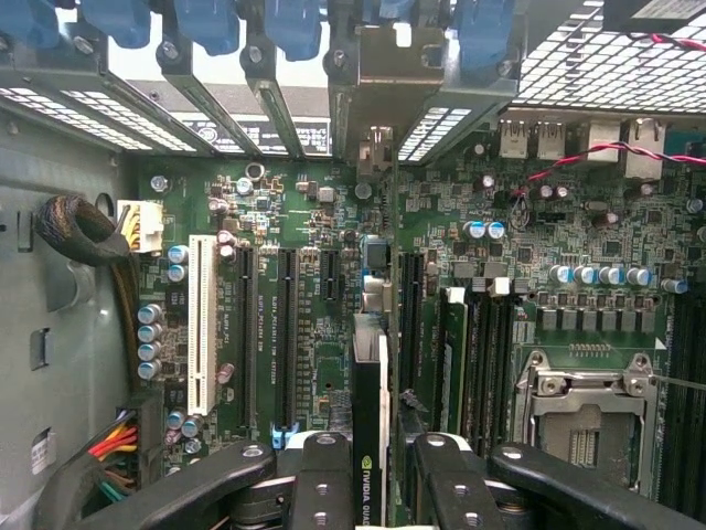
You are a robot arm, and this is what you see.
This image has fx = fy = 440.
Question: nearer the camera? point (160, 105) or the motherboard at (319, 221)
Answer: point (160, 105)

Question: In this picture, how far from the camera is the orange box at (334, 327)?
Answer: I can't answer that: there isn't an orange box in the photo.

